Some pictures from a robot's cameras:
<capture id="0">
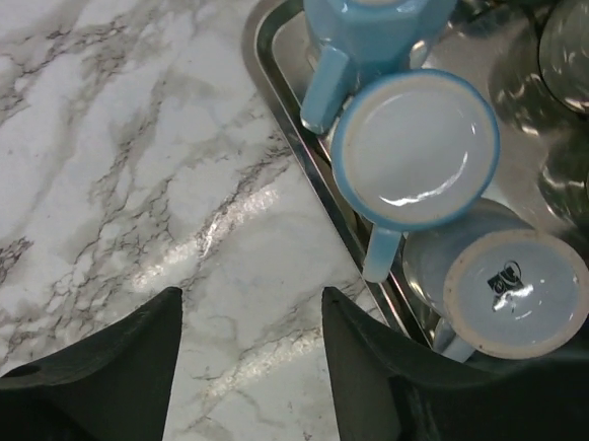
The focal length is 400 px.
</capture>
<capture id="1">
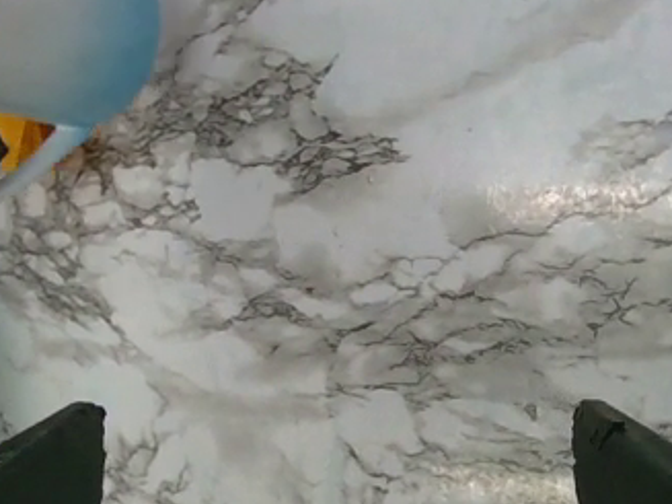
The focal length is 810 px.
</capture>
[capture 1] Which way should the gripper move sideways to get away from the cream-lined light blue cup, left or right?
Right
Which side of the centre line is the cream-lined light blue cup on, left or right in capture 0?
Right
